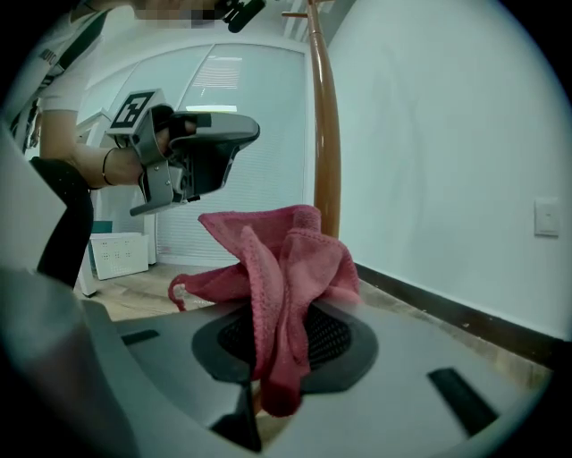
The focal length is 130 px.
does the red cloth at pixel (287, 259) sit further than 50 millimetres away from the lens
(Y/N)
Y

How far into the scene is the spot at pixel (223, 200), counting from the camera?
From the lens, the spot at pixel (223, 200) is about 819 millimetres away.

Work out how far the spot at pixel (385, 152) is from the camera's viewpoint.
Relative to the camera, the spot at pixel (385, 152) sits at a depth of 556 millimetres.

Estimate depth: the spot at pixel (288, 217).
From the lens, the spot at pixel (288, 217) is about 109 millimetres away.

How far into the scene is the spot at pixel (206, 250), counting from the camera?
From the lens, the spot at pixel (206, 250) is about 806 millimetres away.

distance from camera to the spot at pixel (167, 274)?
In camera coordinates, the spot at pixel (167, 274) has a depth of 575 millimetres.

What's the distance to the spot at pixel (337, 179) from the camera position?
In camera coordinates, the spot at pixel (337, 179) has a depth of 145 millimetres.

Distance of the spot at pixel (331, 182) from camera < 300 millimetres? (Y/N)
Y

